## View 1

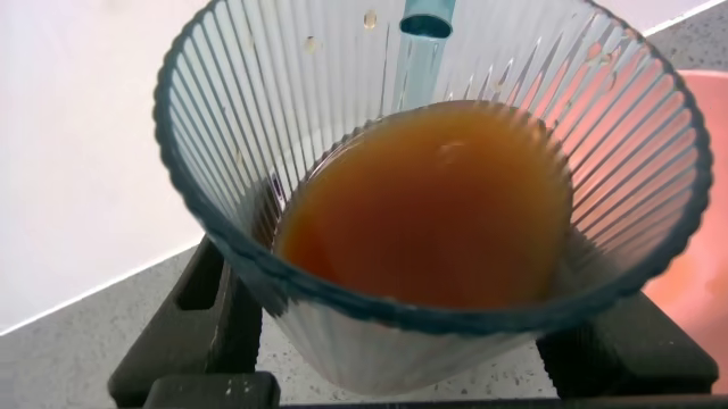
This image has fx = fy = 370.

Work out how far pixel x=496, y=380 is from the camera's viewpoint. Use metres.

0.212 m

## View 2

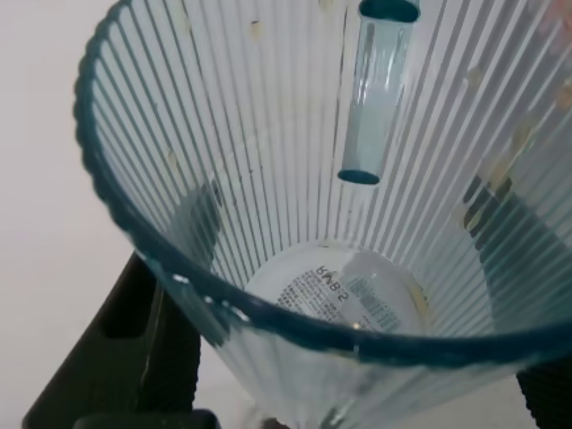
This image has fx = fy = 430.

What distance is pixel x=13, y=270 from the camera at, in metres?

0.310 m

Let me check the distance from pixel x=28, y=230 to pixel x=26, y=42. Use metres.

0.127 m

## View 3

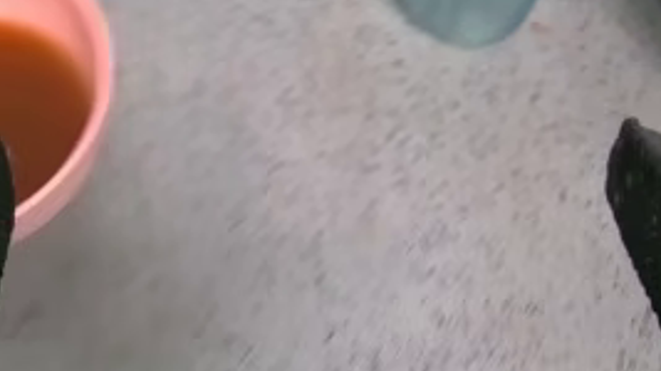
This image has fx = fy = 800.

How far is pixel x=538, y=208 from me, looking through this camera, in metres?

0.383 m

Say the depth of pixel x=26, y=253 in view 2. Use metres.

0.308 m

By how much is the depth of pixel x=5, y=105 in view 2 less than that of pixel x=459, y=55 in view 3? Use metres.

0.115 m

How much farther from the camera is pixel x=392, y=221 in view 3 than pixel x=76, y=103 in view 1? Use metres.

0.134 m

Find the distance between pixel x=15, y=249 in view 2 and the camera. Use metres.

0.308 m

